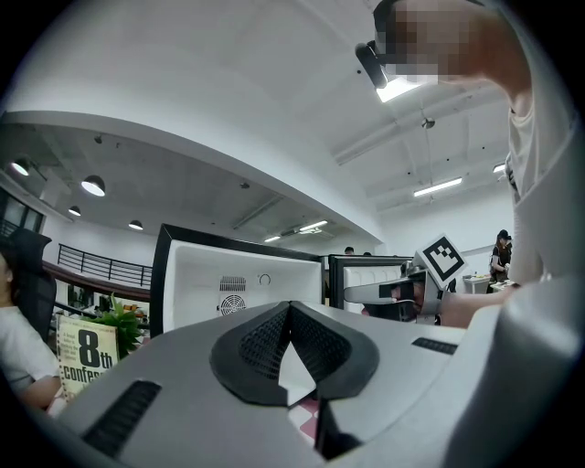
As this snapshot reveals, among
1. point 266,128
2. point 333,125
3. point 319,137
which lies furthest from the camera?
point 319,137

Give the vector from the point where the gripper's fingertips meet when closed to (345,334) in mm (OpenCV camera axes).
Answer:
(20, -3, -51)

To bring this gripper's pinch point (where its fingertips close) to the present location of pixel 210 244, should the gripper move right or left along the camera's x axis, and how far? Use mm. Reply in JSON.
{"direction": "left", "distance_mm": 142}

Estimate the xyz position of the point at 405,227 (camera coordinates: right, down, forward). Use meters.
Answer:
(3.696, -0.253, 3.685)

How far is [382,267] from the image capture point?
1.355ft

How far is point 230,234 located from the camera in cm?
496.6

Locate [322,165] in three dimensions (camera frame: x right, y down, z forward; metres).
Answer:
(0.570, -1.232, 2.276)

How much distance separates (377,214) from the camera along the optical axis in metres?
4.147

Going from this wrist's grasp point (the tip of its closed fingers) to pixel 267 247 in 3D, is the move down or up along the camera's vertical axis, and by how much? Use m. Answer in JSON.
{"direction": "up", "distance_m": 0.027}

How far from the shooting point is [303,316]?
8.8 cm

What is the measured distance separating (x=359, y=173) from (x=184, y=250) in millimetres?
3669

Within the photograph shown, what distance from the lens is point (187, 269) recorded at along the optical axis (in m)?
0.336

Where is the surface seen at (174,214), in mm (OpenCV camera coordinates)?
(-3490, -624, 3431)

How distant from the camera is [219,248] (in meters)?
0.224

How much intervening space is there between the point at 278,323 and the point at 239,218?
4399mm

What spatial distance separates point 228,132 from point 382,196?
425.4 centimetres

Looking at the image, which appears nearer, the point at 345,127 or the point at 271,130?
the point at 271,130

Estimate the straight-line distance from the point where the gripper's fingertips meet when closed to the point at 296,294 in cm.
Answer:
35.7

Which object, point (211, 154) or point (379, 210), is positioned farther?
point (379, 210)

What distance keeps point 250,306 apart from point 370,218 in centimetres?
403.5

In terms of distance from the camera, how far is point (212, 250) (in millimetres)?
217

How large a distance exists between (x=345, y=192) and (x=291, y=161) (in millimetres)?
1554

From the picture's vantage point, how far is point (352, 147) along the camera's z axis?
93.05 inches

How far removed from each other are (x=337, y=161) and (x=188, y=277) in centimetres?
322.5

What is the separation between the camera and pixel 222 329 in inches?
2.45

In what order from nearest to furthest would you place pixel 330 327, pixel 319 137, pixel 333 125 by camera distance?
pixel 330 327, pixel 333 125, pixel 319 137

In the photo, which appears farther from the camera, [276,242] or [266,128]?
[276,242]
